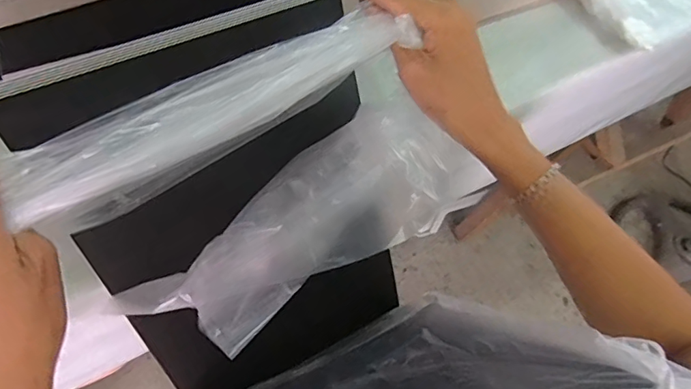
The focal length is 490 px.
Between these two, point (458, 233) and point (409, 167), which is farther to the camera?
point (458, 233)

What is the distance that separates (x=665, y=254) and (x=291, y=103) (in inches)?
49.51

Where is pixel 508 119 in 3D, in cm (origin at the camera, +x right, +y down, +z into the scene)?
(11.8, -5.4, 34.5)

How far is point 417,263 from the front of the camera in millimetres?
1276

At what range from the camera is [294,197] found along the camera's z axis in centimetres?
39.2

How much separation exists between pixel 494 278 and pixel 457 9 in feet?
3.34

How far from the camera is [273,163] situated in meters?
0.44

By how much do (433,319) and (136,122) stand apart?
259 mm

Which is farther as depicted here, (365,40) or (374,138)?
(374,138)

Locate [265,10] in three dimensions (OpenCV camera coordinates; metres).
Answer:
(-0.062, -0.143, 0.375)

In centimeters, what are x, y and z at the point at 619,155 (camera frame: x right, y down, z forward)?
(68.0, -9.7, 117.8)

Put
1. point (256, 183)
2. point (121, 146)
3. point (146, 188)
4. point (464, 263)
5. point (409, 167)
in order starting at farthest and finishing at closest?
point (464, 263), point (256, 183), point (409, 167), point (146, 188), point (121, 146)

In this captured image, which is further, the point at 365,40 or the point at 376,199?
the point at 376,199

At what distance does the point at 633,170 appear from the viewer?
1.39 meters

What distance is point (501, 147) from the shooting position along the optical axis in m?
0.34

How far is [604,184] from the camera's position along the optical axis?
139.7cm

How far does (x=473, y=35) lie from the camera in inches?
13.24

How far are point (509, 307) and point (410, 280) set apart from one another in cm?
25.7

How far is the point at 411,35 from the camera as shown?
0.32m

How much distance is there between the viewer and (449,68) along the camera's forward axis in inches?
12.91

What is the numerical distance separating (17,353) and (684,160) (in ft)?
5.30

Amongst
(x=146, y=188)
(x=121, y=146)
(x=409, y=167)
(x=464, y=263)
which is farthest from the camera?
(x=464, y=263)

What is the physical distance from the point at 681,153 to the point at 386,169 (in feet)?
4.53
